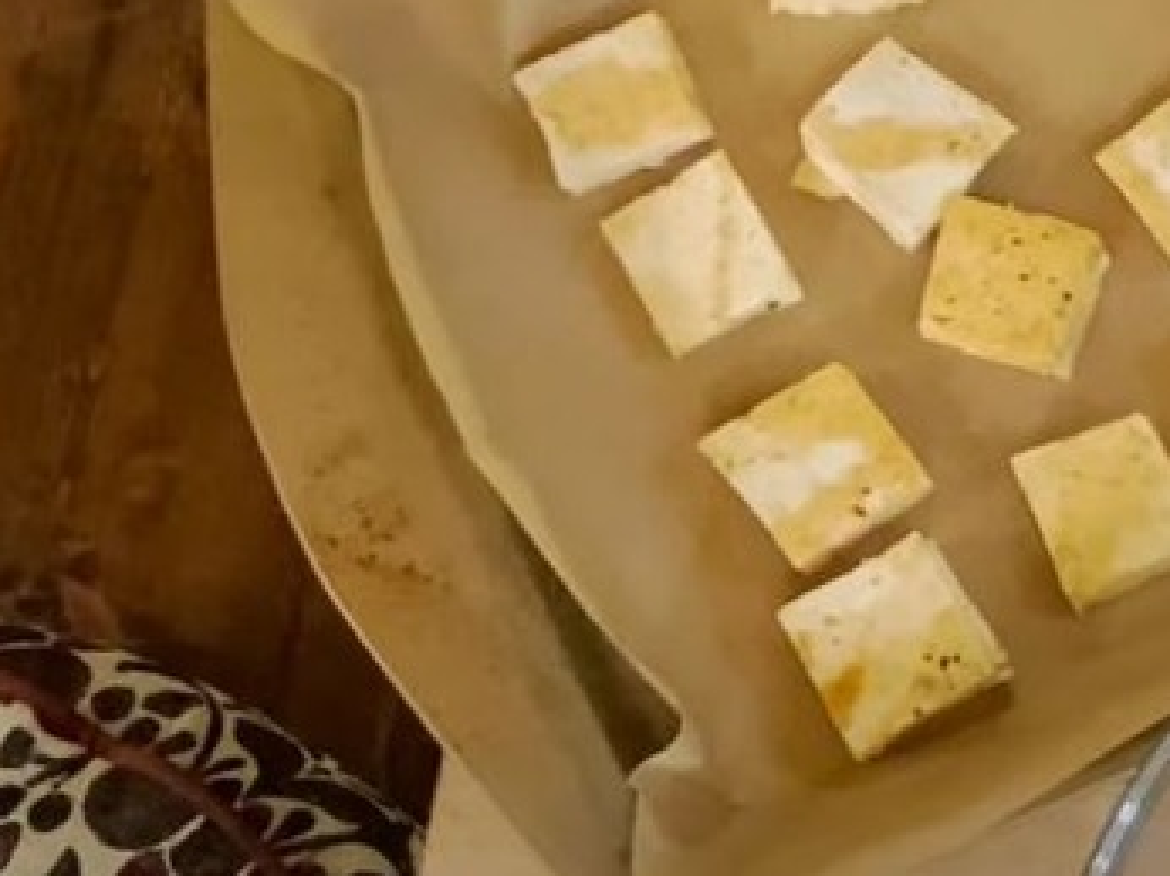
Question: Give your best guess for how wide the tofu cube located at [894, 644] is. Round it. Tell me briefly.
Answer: Something like 4 cm.

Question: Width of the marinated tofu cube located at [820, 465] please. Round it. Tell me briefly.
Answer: Best guess: 4 cm.

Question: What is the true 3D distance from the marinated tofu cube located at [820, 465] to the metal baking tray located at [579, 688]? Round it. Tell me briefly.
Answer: Somewhere around 7 cm.

